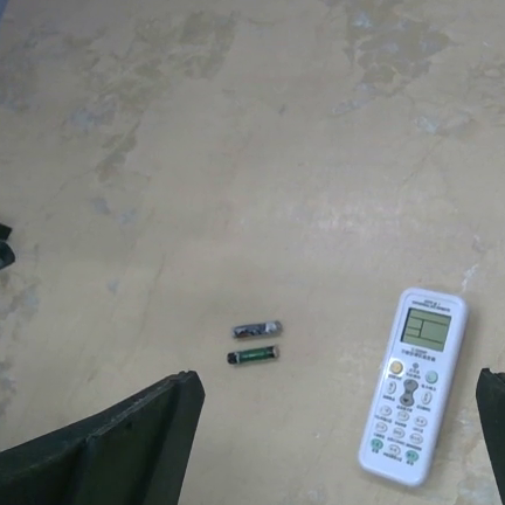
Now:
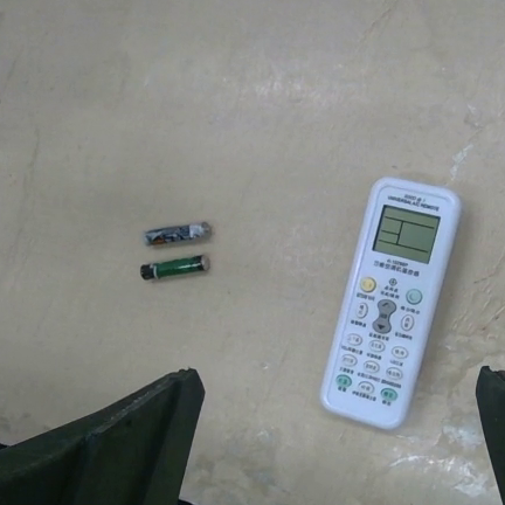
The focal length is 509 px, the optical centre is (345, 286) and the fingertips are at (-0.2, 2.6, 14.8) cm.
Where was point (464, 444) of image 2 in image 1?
out of view
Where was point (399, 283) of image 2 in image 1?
[420, 366]
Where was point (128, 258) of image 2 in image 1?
[218, 348]
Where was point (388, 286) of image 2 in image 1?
[412, 369]
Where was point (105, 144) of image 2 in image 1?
[210, 264]
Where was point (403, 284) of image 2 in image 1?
[423, 367]
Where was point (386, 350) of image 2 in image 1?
[410, 419]
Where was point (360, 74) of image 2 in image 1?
[395, 214]
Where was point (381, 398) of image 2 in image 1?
[406, 458]
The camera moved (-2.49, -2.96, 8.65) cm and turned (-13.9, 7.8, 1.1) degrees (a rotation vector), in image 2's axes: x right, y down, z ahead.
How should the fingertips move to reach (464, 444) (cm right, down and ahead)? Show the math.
Same point in image 1: out of view, so can't triangulate
Depth by eye ≈ 28.1 cm
Right of the camera = (x - centre x) · depth / focal length = (464 - 345) · 28.1 / 509 = 6.6 cm
Down from the camera = (y - centre y) · depth / focal length = (444 - 286) · 28.1 / 509 = 8.7 cm
Offset = (right, down, depth) - fingertips = (6.6, 8.7, 28.1) - (-0.2, 2.6, 14.8) = (6.8, 6.1, 13.3) cm
Is that point where the fingertips would close? no
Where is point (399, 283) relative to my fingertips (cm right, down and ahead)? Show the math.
Same point in image 1: (420, 366)
Lens distortion: small
Without the rotation = (420, 366) rotated by (13.9, -7.8, -1.1) degrees = (350, 241)
Disparity in x = 350 - 399 = -49 px
Pixels from centre = 350 - 345 = 5 px
Depth = (focal length · move right - pixels from centre · move ahead) / disparity = (509 · (-2.49) - 5 · 8.65) / (-49) = (-1267.41 - 43.25) / (-49) = -1310.66 / (-49) = 26.7 cm
Right of the camera = (x - centre x) · depth / focal length = (399 - 345) · 26.7 / 509 = 2.8 cm
Down from the camera = (y - centre y) · depth / focal length = (283 - 286) · 26.7 / 509 = -0.2 cm
Offset = (right, down, depth) - fingertips = (2.8, -0.2, 26.7) - (-0.2, 2.6, 14.8) = (3.0, -2.8, 11.9) cm
Is that point where the fingertips would close? no
